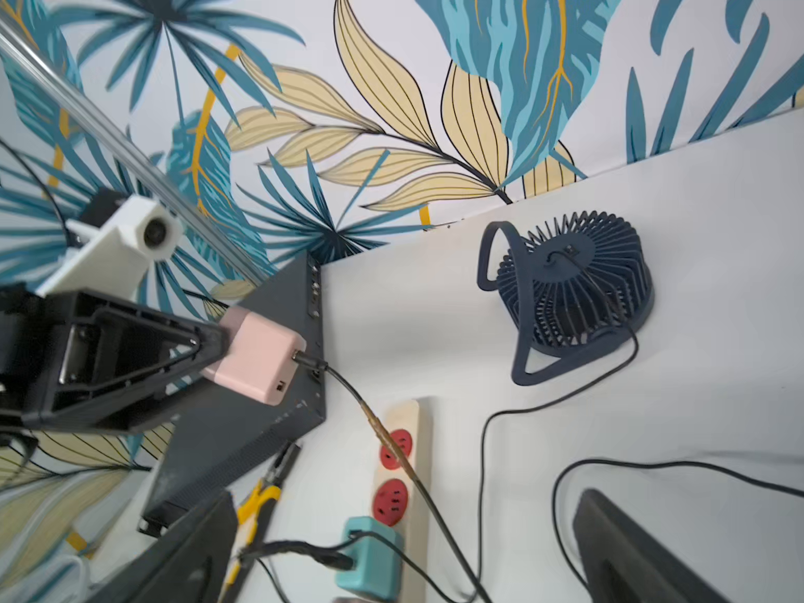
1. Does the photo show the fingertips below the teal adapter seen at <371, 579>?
No.
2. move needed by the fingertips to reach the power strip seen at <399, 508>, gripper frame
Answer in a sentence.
Expressed in the hand's own frame, the displacement to the power strip seen at <399, 508> is 0.5cm to the left, 18.6cm down and 13.2cm forward.
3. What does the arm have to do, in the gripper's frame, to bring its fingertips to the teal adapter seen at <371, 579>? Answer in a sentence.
In the end effector's own frame, reaching the teal adapter seen at <371, 579> takes a move of 2.2cm to the left, 17.0cm down and 7.1cm forward.
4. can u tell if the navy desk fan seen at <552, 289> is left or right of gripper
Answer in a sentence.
To bring the tool in line with the navy desk fan seen at <552, 289>, nudge it right.
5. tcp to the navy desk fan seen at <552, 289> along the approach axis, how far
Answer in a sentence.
Looking down the gripper's axis, the fingertips are behind the navy desk fan seen at <552, 289> by 22.6cm.
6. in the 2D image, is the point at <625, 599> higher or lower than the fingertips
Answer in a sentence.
The point at <625, 599> is lower in the 2D image.
